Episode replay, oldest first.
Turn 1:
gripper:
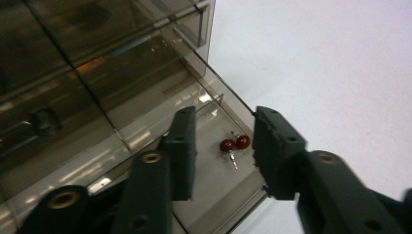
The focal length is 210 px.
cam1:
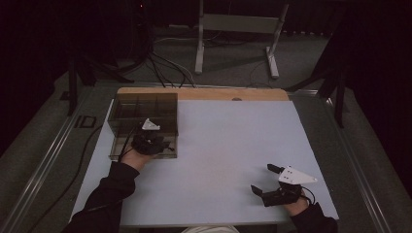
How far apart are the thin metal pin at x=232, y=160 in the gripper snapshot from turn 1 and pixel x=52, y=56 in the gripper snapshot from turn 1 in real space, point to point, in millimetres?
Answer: The thin metal pin at x=232, y=160 in the gripper snapshot from turn 1 and pixel x=52, y=56 in the gripper snapshot from turn 1 sit about 117 mm from each other.
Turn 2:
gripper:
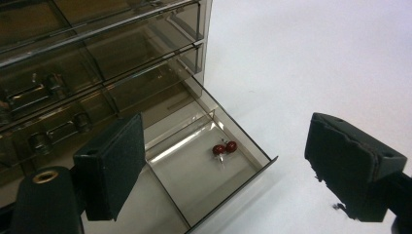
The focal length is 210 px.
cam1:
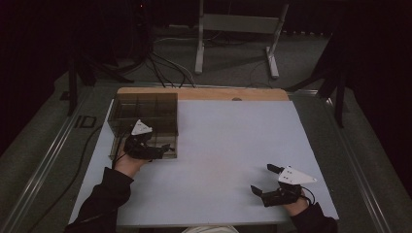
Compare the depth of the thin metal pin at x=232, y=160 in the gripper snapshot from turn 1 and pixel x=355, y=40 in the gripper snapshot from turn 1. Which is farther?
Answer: Of the thin metal pin at x=232, y=160 in the gripper snapshot from turn 1 and pixel x=355, y=40 in the gripper snapshot from turn 1, the one farther from the camera is pixel x=355, y=40 in the gripper snapshot from turn 1.
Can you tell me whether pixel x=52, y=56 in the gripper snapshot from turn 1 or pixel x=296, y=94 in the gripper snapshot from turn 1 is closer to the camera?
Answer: Of pixel x=52, y=56 in the gripper snapshot from turn 1 and pixel x=296, y=94 in the gripper snapshot from turn 1, the camera is closer to pixel x=52, y=56 in the gripper snapshot from turn 1.
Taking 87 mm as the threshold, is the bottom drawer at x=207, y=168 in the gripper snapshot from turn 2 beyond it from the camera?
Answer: Yes.
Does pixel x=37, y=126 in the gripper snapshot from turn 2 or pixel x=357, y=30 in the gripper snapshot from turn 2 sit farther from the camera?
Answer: In terms of distance to the camera, between pixel x=37, y=126 in the gripper snapshot from turn 2 and pixel x=357, y=30 in the gripper snapshot from turn 2 the larger belongs to pixel x=357, y=30 in the gripper snapshot from turn 2.
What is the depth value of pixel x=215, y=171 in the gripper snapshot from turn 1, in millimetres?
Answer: The distance from the camera to pixel x=215, y=171 in the gripper snapshot from turn 1 is 146 mm.
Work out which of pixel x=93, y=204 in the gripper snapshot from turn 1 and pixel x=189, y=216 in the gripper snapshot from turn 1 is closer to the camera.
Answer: When pixel x=93, y=204 in the gripper snapshot from turn 1 and pixel x=189, y=216 in the gripper snapshot from turn 1 are compared by distance to the camera, the closer is pixel x=93, y=204 in the gripper snapshot from turn 1.
